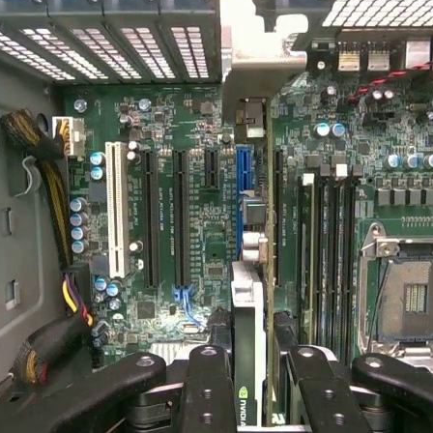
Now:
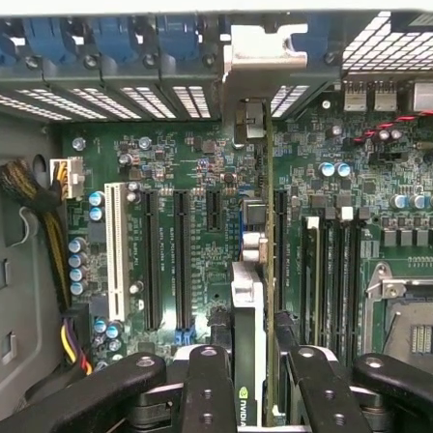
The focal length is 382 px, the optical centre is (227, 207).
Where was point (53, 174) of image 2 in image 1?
[56, 130]
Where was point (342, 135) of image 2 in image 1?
[337, 97]
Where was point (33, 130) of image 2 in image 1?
[36, 90]
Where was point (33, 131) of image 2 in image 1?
[36, 91]
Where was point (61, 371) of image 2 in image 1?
[63, 319]
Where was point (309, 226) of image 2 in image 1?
[305, 183]
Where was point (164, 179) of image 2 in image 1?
[164, 140]
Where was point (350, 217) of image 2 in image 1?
[344, 175]
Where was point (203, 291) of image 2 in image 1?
[201, 250]
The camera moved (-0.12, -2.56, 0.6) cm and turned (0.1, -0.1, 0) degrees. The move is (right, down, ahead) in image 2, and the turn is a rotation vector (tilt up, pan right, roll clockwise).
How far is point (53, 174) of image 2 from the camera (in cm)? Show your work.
In image 1: (56, 130)
Lens distortion: small
Without the rotation = (56, 130) rotated by (-0.1, 0.1, 0) degrees = (57, 131)
Disparity in y = 131 - 174 = -43 px
Pixels from centre = 131 - 207 = -76 px
Depth = (focal length × move down - pixels from centre × move ahead) / disparity = (382 × (-2.56) - (-76) × 0.6) / (-43) = (-977.92 - (-45.6)) / (-43) = -932.32 / (-43) = 21.7 cm
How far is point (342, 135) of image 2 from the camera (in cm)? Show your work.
In image 1: (337, 97)
Lens distortion: small
Without the rotation = (337, 97) rotated by (-0.1, 0.1, 0) degrees = (338, 98)
Disparity in y = 98 - 135 = -37 px
Pixels from centre = 98 - 207 = -109 px
Depth = (focal length × move down - pixels from centre × move ahead) / disparity = (382 × (-2.56) - (-109) × 0.6) / (-37) = (-977.92 - (-65.4)) / (-37) = -912.52 / (-37) = 24.7 cm
